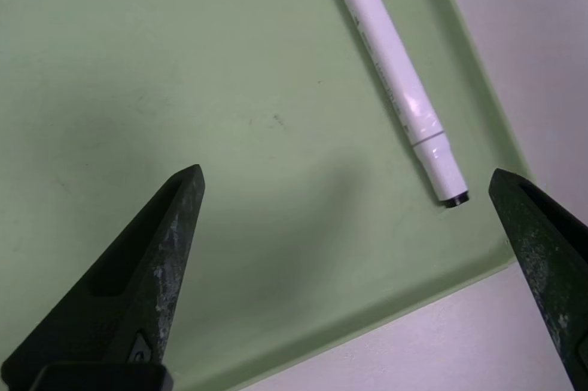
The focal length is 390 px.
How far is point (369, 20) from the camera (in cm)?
19.3
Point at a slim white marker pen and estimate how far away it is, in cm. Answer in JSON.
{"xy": [396, 86], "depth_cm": 19.3}
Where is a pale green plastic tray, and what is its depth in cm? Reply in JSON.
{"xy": [112, 92], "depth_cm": 19.4}
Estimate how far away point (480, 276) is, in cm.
20.0
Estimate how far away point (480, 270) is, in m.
0.20
